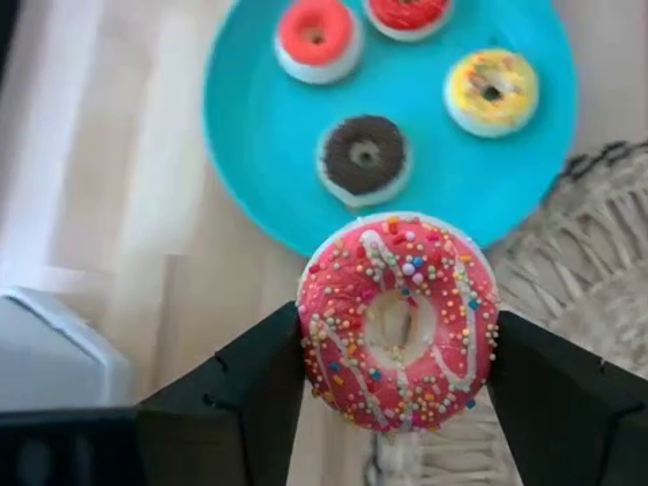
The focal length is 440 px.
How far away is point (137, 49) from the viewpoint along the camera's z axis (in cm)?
27.9

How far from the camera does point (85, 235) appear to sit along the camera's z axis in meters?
0.265

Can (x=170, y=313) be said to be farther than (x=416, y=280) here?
Yes

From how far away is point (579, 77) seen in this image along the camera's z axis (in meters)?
0.240

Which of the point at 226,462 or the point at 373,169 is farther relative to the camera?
the point at 373,169

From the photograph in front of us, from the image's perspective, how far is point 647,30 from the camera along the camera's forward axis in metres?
0.239

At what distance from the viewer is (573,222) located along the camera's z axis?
0.734 feet

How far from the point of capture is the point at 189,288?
0.252 m

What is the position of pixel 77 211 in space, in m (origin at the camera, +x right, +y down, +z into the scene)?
(-0.144, -0.019, 0.268)

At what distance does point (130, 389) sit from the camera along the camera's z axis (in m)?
0.244

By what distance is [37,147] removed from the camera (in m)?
0.278

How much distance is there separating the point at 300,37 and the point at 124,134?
0.120 meters

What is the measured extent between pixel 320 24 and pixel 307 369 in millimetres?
211

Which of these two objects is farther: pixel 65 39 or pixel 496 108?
pixel 65 39

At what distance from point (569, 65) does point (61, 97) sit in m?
0.295

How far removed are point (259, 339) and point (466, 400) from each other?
4.5 cm

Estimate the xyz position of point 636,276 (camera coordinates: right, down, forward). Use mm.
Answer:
(164, 17, 215)

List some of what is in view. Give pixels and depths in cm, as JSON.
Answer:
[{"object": "teal plate", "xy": [243, 124], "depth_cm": 25.3}, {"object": "pink sprinkled donut", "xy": [397, 339], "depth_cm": 9.4}]
